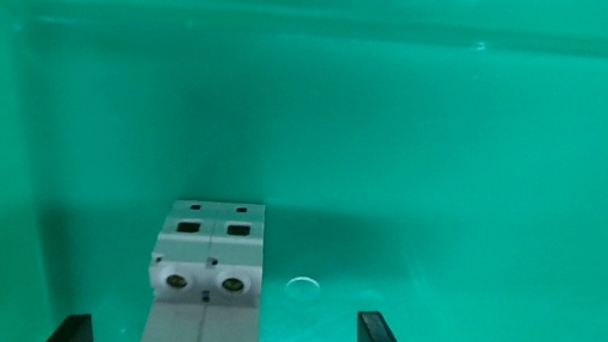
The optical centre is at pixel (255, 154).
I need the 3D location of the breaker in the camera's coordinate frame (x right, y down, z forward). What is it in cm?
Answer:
(-1.6, 3.9, 14.5)
